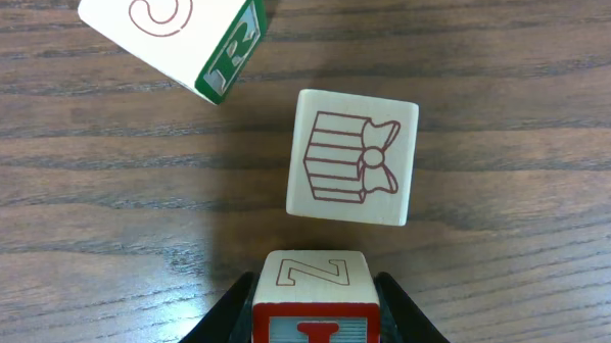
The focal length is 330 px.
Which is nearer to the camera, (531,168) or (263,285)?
(263,285)

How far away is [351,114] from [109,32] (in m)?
0.06

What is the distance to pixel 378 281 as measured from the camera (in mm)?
85

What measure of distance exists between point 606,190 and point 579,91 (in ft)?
0.12

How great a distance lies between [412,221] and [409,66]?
0.05 m

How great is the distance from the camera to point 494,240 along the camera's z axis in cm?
11.3

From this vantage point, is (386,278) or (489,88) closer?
(386,278)

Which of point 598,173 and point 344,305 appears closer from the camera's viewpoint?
point 344,305

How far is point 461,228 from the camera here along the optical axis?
112 mm

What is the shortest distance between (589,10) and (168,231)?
0.526 ft

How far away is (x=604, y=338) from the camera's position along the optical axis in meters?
0.12

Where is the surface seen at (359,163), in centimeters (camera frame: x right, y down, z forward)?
(1.3, -0.2, 7.8)

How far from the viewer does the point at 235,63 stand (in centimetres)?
9.5

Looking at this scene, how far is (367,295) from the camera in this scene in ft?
0.26

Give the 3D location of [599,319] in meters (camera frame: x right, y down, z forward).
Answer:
(0.106, 0.053, 0.116)

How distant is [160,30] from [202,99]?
3.2cm

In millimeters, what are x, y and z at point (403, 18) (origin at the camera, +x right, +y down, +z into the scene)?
(32, -50, 108)

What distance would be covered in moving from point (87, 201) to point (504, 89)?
0.14 metres

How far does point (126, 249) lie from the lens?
0.10m

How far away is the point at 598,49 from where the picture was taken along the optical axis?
11.3cm

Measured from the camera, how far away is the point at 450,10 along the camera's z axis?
109 mm
